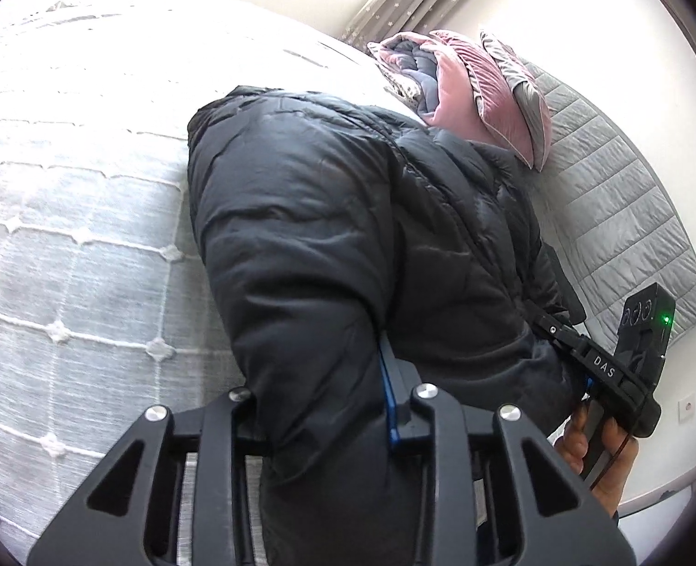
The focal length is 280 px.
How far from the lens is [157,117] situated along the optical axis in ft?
0.67

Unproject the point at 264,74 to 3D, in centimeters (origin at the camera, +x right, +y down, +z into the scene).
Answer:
(-14.1, -36.3, 38.0)

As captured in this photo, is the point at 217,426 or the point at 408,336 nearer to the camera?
the point at 217,426

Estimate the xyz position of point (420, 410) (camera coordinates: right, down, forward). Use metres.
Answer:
(0.022, 0.038, 0.077)

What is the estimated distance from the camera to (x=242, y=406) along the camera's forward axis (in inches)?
3.02

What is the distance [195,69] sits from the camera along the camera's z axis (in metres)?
0.28

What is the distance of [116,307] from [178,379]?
0.06m

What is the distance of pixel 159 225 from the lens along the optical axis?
0.17 m

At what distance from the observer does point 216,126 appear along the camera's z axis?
0.461 feet

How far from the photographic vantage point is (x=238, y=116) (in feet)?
0.45

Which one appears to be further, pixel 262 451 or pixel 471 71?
pixel 471 71

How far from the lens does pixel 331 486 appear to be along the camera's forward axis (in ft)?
0.23

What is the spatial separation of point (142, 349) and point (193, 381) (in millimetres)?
35

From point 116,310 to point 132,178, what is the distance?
0.11m

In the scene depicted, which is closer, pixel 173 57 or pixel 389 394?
pixel 389 394

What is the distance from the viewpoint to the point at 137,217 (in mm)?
157
